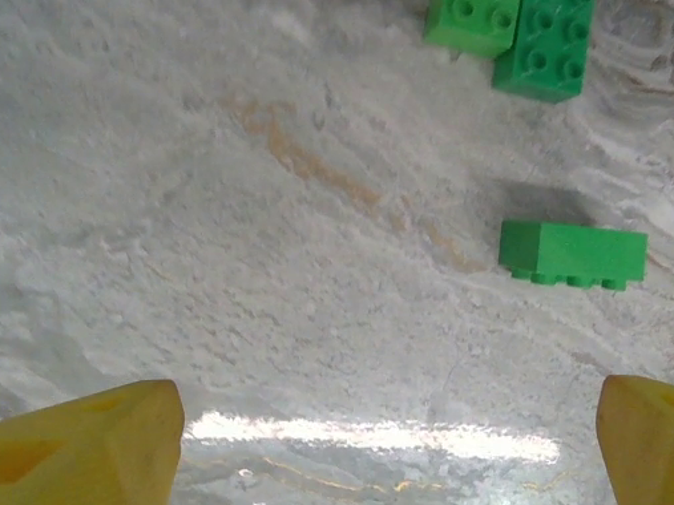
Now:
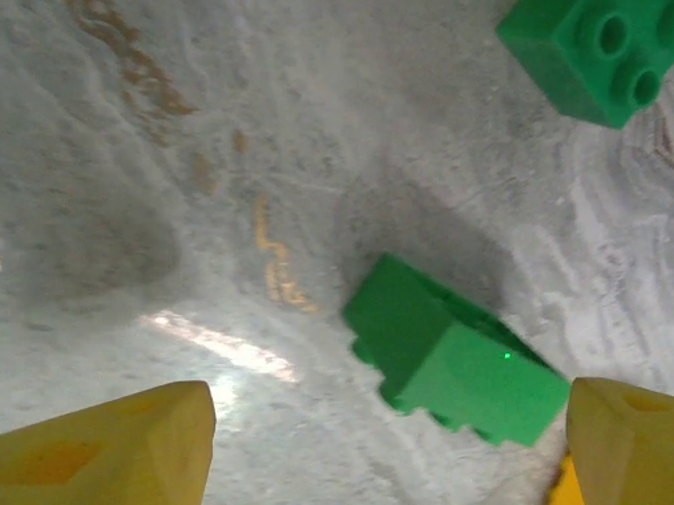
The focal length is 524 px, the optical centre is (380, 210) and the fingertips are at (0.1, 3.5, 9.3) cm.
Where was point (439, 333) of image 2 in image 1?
[539, 232]
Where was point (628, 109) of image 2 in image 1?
[573, 84]
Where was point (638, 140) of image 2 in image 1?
[614, 90]
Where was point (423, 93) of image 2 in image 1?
[475, 135]
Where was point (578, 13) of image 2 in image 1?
[519, 60]
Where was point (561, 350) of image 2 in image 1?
[658, 234]
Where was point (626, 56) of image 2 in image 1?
[554, 62]
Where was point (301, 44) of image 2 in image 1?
[409, 145]
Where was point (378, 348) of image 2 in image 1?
[520, 263]
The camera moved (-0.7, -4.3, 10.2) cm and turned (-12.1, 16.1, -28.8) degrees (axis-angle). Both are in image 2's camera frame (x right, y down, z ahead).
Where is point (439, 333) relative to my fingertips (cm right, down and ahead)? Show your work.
Match in image 1: (539, 232)
Lens distortion: small
With the camera's turn undone = (539, 232) rotated by (12.1, -16.1, 28.8) degrees = (391, 162)
Shift in y = 162 - 333 = -171 px
Pixels from centre = 162 - 210 = -48 px
Depth = (focal length * move down - pixels from centre * move ahead) / shift = (524 * (-4.3) - (-48) * 10.2) / (-171) = (-2253.2 - (-489.6)) / (-171) = -1763.6 / (-171) = 10.3 cm
Right of the camera = (x - centre x) * depth / focal length = (439 - 380) * 10.3 / 524 = 1.2 cm
Down from the camera = (y - centre y) * depth / focal length = (333 - 210) * 10.3 / 524 = 2.4 cm
From the fingertips = (right, down, depth) - fingertips = (1.2, 2.4, 10.3) - (0.1, 3.5, 9.3) = (1.1, -1.1, 1.0) cm
If I closed now, would that point be between the fingertips? maybe
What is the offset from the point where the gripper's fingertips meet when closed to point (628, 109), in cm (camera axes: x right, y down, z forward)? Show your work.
Match in image 1: (573, 84)
Lens distortion: small
With the camera's turn undone = (573, 84) rotated by (12.1, -16.1, 28.8) degrees = (491, 52)
Shift in x = 491 - 628 = -137 px
Pixels from centre = 491 - 380 = 111 px
Depth = (focal length * move right - pixels from centre * move ahead) / shift = (524 * (-0.7) - 111 * 10.2) / (-137) = (-366.8 - 1132.2) / (-137) = -1499 / (-137) = 10.9 cm
Right of the camera = (x - centre x) * depth / focal length = (628 - 380) * 10.9 / 524 = 5.2 cm
Down from the camera = (y - centre y) * depth / focal length = (109 - 210) * 10.9 / 524 = -2.1 cm
From the fingertips = (right, down, depth) - fingertips = (5.2, -2.1, 10.9) - (0.1, 3.5, 9.3) = (5.1, -5.6, 1.6) cm
If I closed now, would that point be between the fingertips? no
